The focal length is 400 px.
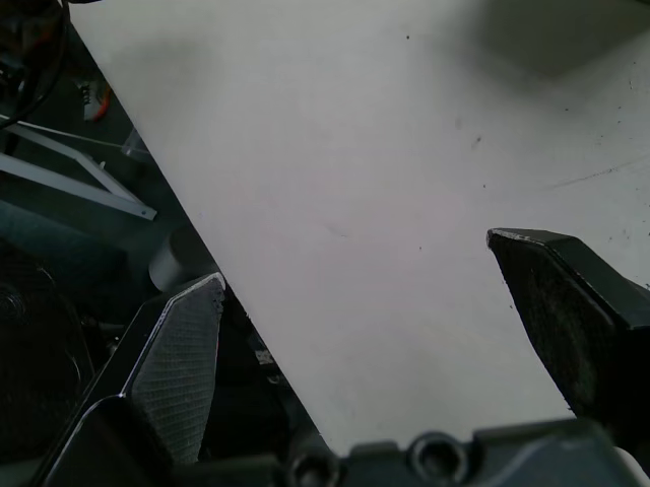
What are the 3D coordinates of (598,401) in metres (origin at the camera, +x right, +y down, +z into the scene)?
(0.045, 0.027, 0.066)

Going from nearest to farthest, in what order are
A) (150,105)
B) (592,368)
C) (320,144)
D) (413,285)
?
(592,368) < (413,285) < (320,144) < (150,105)

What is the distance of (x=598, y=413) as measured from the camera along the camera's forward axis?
66mm

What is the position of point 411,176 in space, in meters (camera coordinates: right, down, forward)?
(0.033, -0.025, 0.155)

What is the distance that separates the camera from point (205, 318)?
9.4cm

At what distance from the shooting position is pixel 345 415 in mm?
142

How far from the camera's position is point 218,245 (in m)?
0.20

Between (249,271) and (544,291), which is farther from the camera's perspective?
(249,271)

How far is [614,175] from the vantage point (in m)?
0.12

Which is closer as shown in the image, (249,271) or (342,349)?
(342,349)

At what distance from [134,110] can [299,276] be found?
0.647 ft

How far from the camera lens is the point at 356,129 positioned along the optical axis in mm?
175

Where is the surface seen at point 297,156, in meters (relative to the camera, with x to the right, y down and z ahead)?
(-0.014, -0.040, 0.188)

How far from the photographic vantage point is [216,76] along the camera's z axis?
239mm

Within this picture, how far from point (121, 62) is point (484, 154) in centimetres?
29.6

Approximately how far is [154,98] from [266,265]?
0.17m

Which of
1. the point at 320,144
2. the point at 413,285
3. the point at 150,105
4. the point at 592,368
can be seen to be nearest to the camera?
the point at 592,368

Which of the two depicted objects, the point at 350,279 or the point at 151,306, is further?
the point at 350,279

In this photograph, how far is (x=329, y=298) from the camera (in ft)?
0.52

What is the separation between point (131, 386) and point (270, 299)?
0.11 m

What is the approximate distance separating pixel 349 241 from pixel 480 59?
87 millimetres

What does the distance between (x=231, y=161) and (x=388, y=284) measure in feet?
0.37

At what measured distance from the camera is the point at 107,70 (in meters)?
0.32
